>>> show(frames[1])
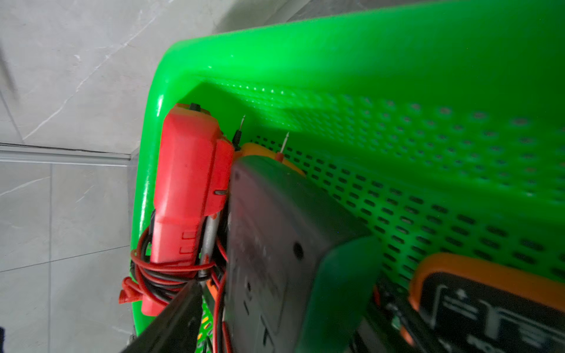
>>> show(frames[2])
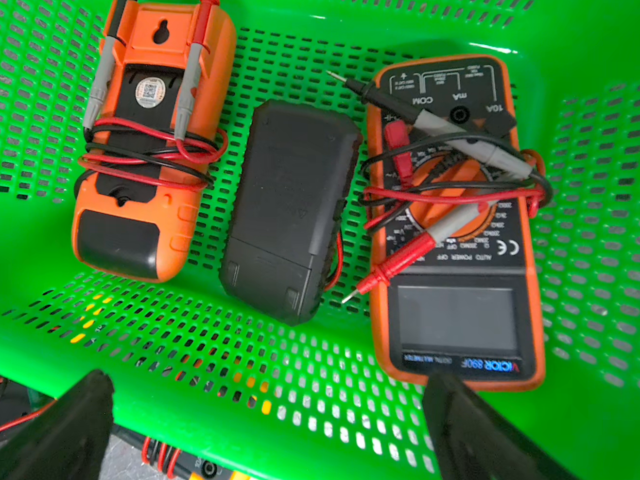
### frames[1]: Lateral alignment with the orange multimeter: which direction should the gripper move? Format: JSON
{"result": "right"}

